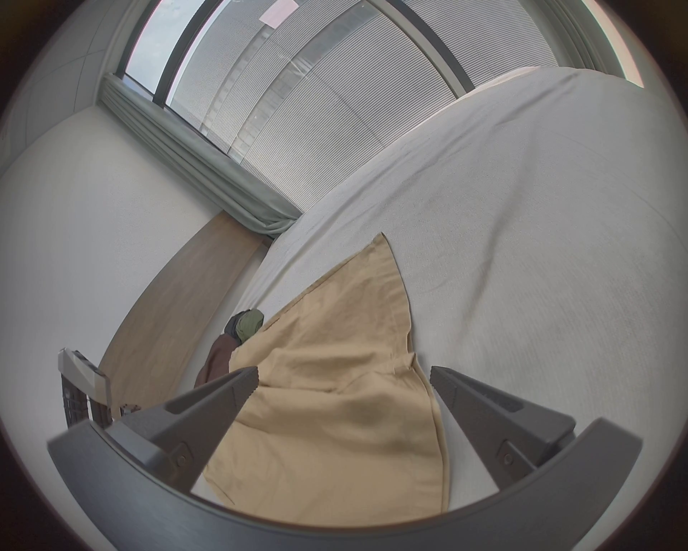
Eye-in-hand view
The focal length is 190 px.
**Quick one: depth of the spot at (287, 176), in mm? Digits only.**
1166

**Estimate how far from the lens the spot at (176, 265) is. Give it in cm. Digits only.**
83.4

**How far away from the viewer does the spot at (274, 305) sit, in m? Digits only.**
0.509

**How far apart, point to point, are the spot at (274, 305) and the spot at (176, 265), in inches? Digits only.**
32.8

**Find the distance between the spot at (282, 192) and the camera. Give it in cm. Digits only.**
124.9

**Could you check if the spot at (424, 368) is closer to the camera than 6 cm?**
no

